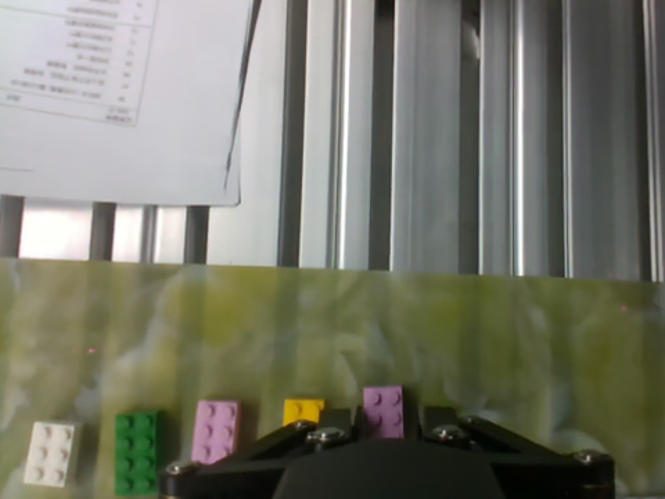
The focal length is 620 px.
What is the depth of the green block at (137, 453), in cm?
23.6
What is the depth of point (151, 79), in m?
0.281
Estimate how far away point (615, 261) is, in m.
0.280
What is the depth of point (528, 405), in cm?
26.8
